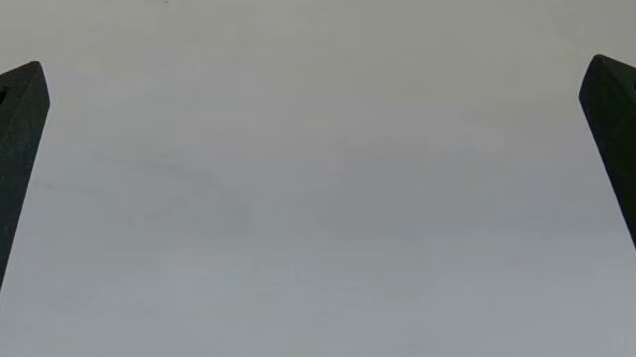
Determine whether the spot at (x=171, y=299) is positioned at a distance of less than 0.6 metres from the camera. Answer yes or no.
Yes.
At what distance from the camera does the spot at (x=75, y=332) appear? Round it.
0.33 metres or so.
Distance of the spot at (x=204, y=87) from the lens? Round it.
Roughly 0.47 metres from the viewpoint.
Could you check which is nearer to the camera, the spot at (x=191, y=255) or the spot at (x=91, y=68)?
The spot at (x=191, y=255) is closest.
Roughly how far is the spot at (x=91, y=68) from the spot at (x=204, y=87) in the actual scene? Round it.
Looks like 0.08 metres.
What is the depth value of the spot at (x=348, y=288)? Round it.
Approximately 0.37 metres.
